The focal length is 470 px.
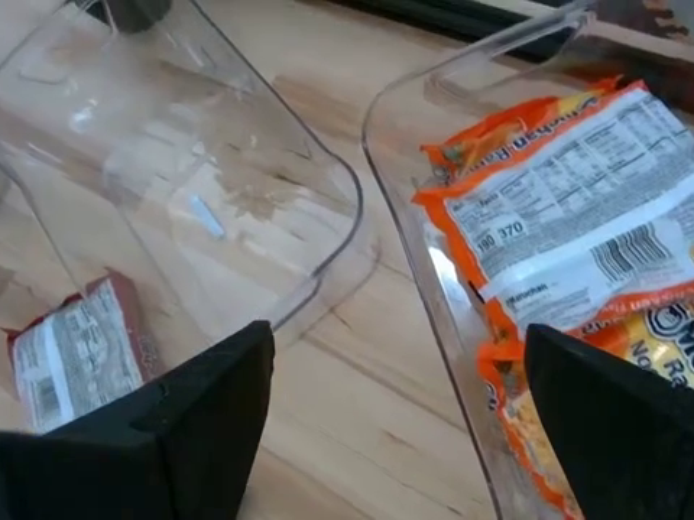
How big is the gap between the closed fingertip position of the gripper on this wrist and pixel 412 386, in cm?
20.5

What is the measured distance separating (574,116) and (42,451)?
26.8 centimetres

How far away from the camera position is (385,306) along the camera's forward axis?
12.52 inches

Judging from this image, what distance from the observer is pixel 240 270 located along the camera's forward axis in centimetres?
35.2

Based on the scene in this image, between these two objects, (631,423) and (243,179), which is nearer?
(631,423)

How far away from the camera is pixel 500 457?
28.0cm

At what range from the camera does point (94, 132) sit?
16.54 inches

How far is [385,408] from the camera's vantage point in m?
0.304

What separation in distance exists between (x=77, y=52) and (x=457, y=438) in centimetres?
47.3

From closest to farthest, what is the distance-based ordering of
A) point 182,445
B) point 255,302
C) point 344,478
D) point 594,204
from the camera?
point 182,445
point 594,204
point 344,478
point 255,302

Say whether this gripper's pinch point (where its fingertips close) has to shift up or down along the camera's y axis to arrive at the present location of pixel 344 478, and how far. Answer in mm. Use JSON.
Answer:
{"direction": "down", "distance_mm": 122}

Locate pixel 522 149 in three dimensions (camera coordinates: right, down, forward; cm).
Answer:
(9.5, -6.0, 25.2)

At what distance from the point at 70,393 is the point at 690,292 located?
0.374 meters

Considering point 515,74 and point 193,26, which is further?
point 193,26

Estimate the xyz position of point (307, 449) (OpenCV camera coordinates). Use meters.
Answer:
(-0.026, 0.127, 0.312)

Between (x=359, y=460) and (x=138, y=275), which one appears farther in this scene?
(x=138, y=275)

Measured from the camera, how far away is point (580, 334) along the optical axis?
0.228 metres

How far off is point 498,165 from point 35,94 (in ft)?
1.438

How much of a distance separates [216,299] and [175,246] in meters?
0.058

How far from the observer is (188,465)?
0.066m

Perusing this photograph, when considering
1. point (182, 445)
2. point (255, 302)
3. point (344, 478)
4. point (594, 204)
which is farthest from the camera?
point (255, 302)

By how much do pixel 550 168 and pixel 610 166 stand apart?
1.10 inches

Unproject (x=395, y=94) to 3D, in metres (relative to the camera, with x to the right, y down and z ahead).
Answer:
(0.036, -0.123, 0.350)

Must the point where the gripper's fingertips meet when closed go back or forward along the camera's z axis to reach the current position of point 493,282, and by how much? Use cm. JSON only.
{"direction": "forward", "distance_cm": 13.4}

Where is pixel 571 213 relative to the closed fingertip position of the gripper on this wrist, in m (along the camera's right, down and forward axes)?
(0.098, -0.043, 0.120)

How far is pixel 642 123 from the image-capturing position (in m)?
0.226

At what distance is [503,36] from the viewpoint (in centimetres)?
33.3
